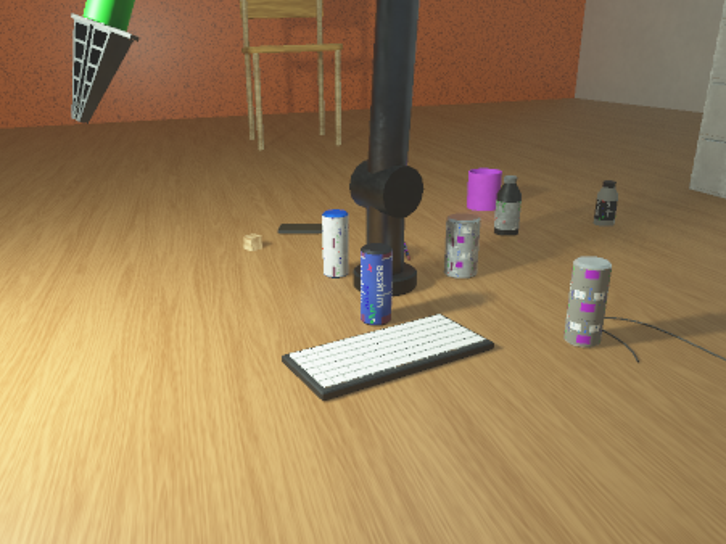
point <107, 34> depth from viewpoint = 790 millimetres
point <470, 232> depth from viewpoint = 1233 millimetres
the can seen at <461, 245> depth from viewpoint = 1240 millimetres
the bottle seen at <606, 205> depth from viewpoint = 1609 millimetres
